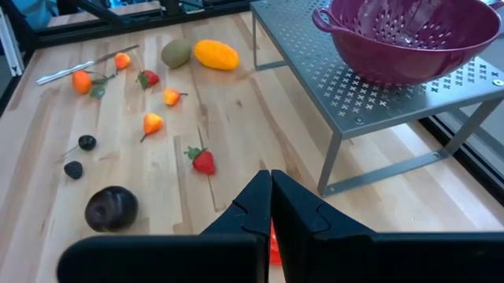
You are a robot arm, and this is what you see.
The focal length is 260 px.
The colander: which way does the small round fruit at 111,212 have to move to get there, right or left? right
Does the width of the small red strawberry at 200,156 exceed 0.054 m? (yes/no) no
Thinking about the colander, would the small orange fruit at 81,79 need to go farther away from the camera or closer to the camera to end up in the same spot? closer
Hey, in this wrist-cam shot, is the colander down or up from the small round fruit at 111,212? up
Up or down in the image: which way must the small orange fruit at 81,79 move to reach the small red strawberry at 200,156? down
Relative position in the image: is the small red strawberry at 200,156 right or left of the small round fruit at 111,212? right
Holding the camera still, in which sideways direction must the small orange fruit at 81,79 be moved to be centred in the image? right
